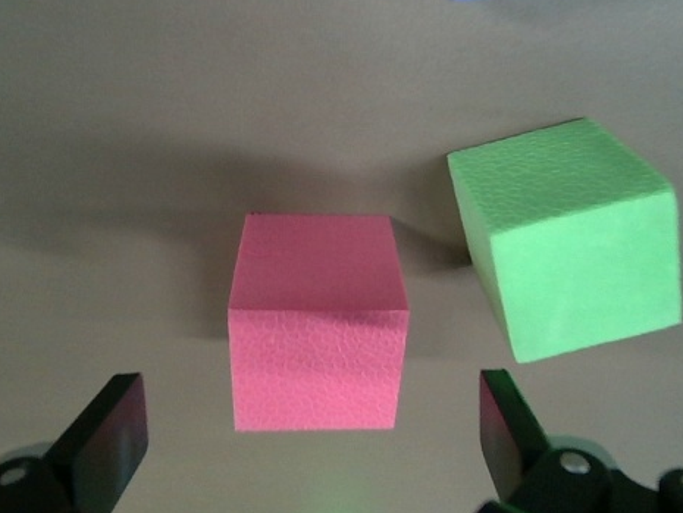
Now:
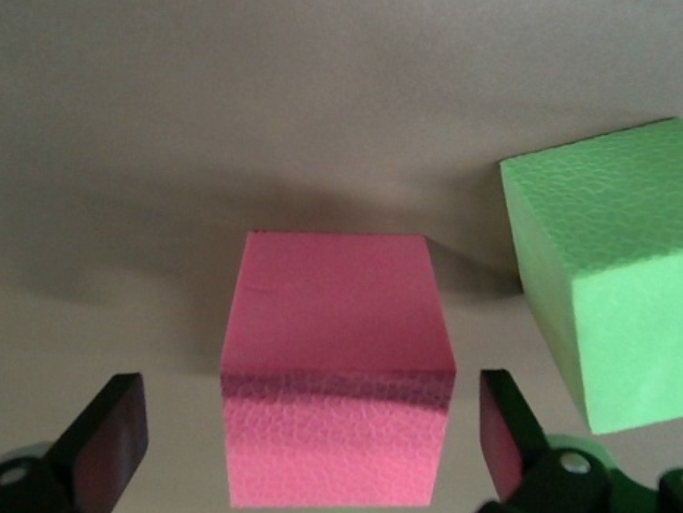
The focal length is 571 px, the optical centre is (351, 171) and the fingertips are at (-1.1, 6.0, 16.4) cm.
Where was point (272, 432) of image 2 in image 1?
[268, 364]
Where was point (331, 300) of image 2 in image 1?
[312, 261]
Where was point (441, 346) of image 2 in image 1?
[397, 291]
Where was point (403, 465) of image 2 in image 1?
[371, 392]
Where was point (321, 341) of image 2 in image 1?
[305, 289]
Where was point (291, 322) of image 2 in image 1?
[283, 279]
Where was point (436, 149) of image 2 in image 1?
[396, 144]
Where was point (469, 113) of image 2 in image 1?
[421, 116]
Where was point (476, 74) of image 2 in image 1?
[425, 85]
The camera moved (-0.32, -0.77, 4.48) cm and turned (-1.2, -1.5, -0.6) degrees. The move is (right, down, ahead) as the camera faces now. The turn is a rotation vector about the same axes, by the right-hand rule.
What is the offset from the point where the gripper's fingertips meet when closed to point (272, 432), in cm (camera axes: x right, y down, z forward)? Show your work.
Same point in image 1: (268, 364)
Lens distortion: small
Without the rotation = (268, 364) rotated by (1.2, 1.5, 0.6) degrees = (282, 349)
Disparity in y = 349 − 432 = -83 px
Pixels from centre = 349 − 171 = 178 px
Depth = (focal length × move down − pixels from centre × move ahead) / disparity = (571 × (-0.77) − 178 × 4.48) / (-83) = (-439.67 − 797.44) / (-83) = -1237.11 / (-83) = 14.9 cm
Right of the camera = (x − centre x) × depth / focal length = (272 − 351) × 14.9 / 571 = -2.1 cm
Down from the camera = (y − centre y) × depth / focal length = (432 − 171) × 14.9 / 571 = 6.8 cm
Offset = (right, down, depth) − fingertips = (-2.1, 6.8, 14.9) − (-1.1, 6.0, 16.4) = (-1.0, 0.8, -1.5) cm
Is that point where the fingertips would close? yes
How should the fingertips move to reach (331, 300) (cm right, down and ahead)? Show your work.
Same point in image 1: (312, 261)
Lens distortion: small
Without the rotation = (312, 261) rotated by (1.2, 1.5, 0.6) degrees = (326, 248)
Disparity in y = 248 − 300 = -52 px
Pixels from centre = 248 − 171 = 77 px
Depth = (focal length × move down − pixels from centre × move ahead) / disparity = (571 × (-0.77) − 77 × 4.48) / (-52) = (-439.67 − 344.96) / (-52) = -784.63 / (-52) = 15.1 cm
Right of the camera = (x − centre x) × depth / focal length = (331 − 351) × 15.1 / 571 = -0.5 cm
Down from the camera = (y − centre y) × depth / focal length = (300 − 171) × 15.1 / 571 = 3.4 cm
Offset = (right, down, depth) − fingertips = (-0.5, 3.4, 15.1) − (-1.1, 6.0, 16.4) = (0.6, -2.6, -1.3) cm
Is that point where the fingertips would close? no
